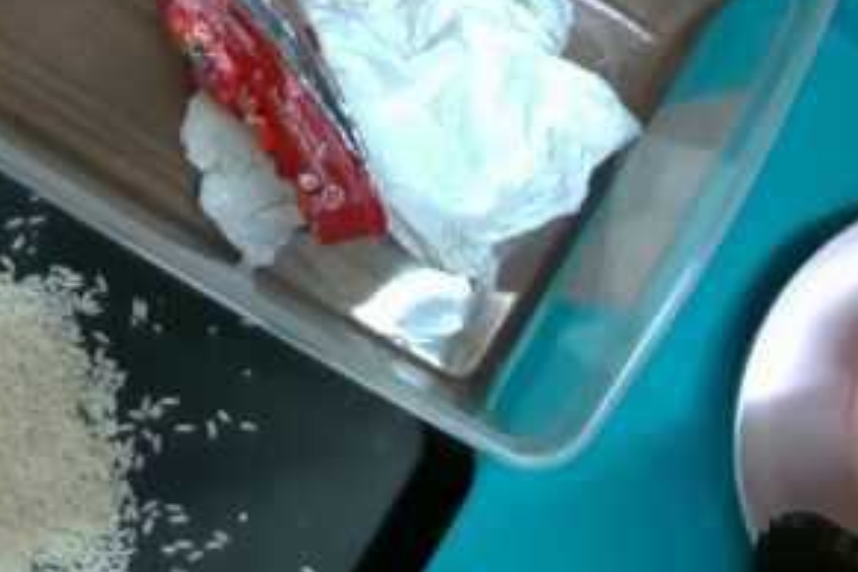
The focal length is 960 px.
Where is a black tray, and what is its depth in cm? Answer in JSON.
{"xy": [346, 479], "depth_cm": 36.2}
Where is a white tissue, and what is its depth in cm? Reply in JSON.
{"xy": [490, 122], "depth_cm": 34.8}
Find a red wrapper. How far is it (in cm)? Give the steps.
Pixel: (243, 33)
Edges: (210, 94), (316, 49)
Size in the image = √((316 - 210)² + (94 - 49)²) = 115 px
True size ≈ 4.0 cm
Distance = focal length × true size / size in the image = 960 × 4.0 / 115 = 33.4 cm
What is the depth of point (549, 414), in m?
0.298
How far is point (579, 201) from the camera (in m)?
0.354
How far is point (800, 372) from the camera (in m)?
0.362
